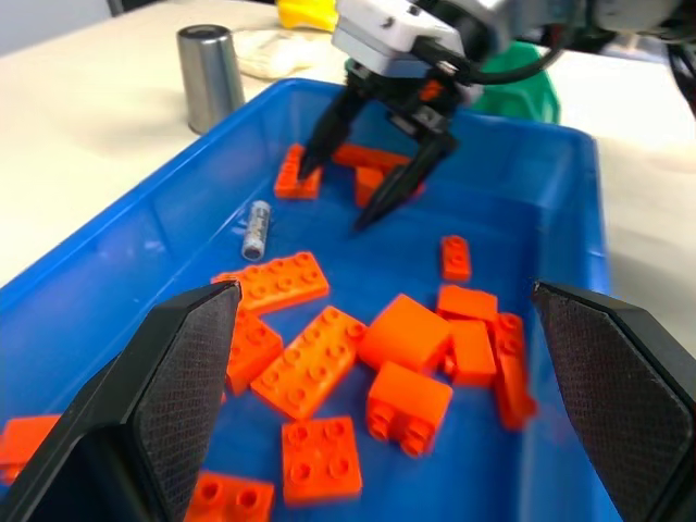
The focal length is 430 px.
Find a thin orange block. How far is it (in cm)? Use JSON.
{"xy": [407, 401], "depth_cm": 17.2}
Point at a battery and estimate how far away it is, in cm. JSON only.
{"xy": [259, 214], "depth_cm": 27.9}
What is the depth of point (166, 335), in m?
0.069
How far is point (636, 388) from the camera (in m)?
0.065
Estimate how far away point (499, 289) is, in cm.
25.5
